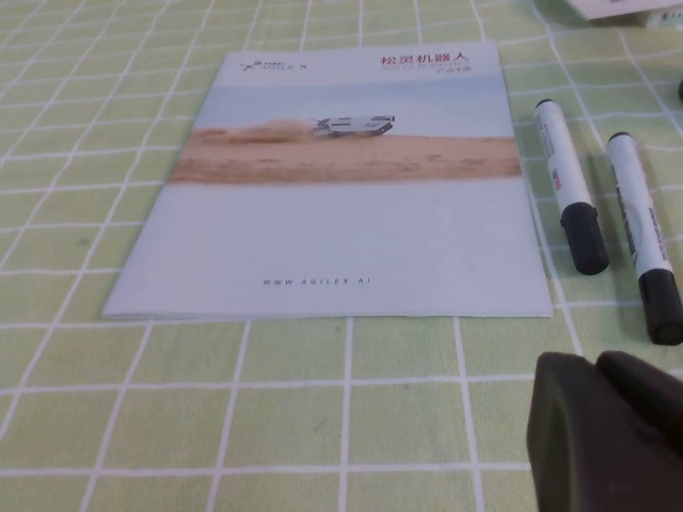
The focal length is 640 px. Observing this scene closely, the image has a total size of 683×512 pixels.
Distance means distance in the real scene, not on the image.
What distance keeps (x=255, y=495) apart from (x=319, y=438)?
3.3 cm

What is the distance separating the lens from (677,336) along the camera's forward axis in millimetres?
268

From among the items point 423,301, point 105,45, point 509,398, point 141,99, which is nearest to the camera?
point 509,398

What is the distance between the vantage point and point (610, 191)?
0.352 m

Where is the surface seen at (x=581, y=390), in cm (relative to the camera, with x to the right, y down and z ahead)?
(3.7, 1.9, 9.9)

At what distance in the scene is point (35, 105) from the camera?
0.519m

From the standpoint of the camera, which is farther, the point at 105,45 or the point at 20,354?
the point at 105,45

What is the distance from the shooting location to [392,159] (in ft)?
1.313

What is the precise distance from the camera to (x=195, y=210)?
1.266 feet

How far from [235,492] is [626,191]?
0.784 feet

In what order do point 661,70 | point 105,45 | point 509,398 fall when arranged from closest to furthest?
point 509,398 < point 661,70 < point 105,45

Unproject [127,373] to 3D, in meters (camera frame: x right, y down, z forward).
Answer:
(-0.095, 0.050, 0.297)

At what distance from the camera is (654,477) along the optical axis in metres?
0.078

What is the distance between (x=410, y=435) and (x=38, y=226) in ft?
0.871

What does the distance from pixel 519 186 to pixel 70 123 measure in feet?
1.086

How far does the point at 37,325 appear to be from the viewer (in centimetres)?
32.9

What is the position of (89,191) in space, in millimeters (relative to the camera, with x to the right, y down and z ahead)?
(-157, -47, 416)

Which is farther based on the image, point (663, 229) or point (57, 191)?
point (57, 191)

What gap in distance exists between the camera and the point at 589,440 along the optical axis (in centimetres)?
8.5

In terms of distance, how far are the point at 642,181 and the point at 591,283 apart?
0.071 metres

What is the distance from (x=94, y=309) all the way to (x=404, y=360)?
162 mm

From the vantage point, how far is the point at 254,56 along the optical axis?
0.538 metres

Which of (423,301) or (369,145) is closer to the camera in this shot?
(423,301)
